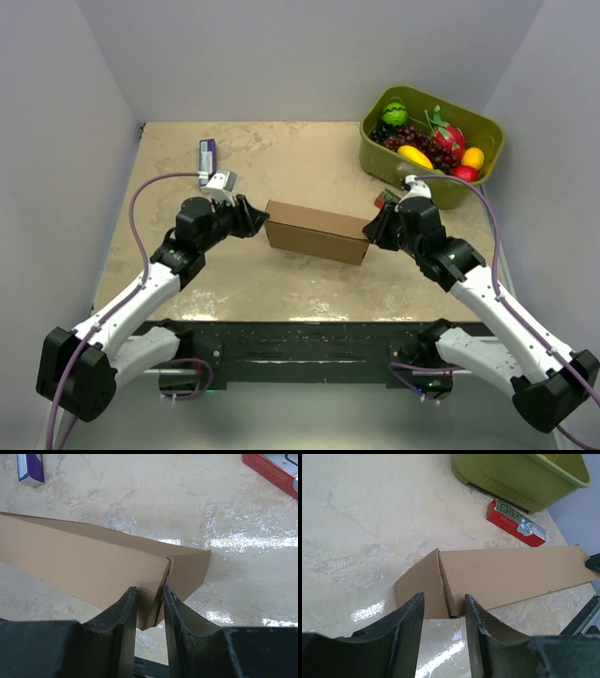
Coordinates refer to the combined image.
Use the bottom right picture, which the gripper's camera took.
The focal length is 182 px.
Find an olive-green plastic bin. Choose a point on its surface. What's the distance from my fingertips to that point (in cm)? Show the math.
Where the fingertips would meet: at (443, 597), depth ~ 14.8 cm
Olive-green plastic bin: at (507, 475), depth ~ 45.2 cm
Forward = object depth - fingertip depth = 45.2 - 14.8 = 30.4 cm
Right of the fingertips ~ 14.2 cm
Down from the fingertips ~ -25.4 cm
Straight-line distance = sqrt(forward**2 + right**2 + down**2) = sqrt(30.4**2 + 14.2**2 + (-25.4)**2) = 42.1 cm
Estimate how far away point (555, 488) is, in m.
0.478
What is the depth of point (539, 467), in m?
0.420
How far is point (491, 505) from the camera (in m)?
0.487
